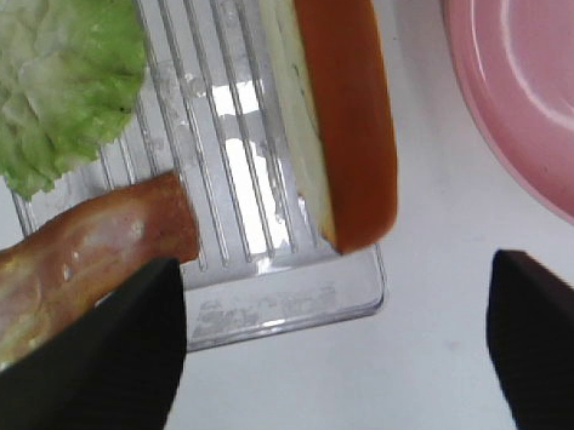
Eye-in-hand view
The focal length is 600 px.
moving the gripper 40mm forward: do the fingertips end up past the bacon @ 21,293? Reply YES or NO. NO
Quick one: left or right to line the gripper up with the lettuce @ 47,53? left
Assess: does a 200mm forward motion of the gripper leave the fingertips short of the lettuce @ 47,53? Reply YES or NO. NO
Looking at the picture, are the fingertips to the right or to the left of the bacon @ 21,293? right
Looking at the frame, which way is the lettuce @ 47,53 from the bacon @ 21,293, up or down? up
